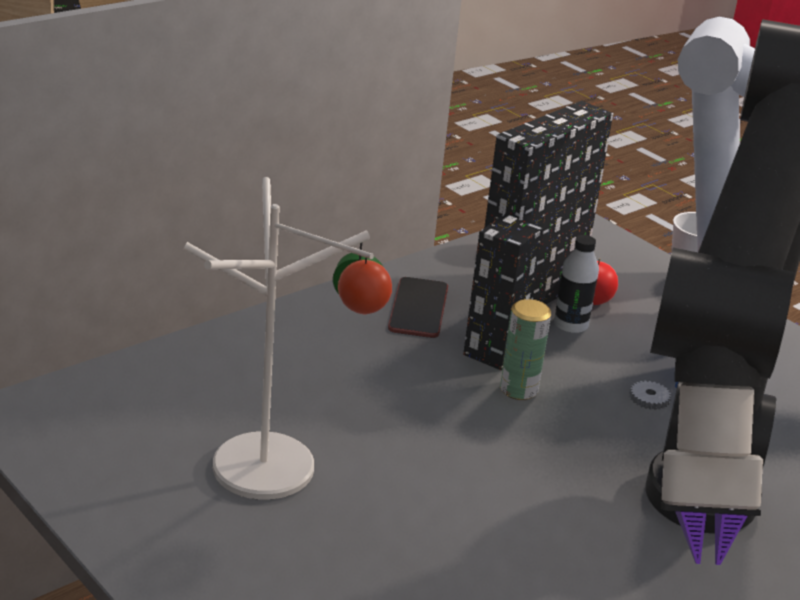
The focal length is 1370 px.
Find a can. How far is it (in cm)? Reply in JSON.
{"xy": [525, 349], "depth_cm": 182.7}
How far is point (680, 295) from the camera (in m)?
1.286
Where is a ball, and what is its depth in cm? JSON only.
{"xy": [365, 287], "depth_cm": 140.7}
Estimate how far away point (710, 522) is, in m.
1.649
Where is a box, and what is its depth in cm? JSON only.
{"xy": [551, 182], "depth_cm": 196.2}
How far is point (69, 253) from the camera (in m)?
2.203
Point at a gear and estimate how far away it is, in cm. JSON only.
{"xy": [650, 395], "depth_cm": 189.2}
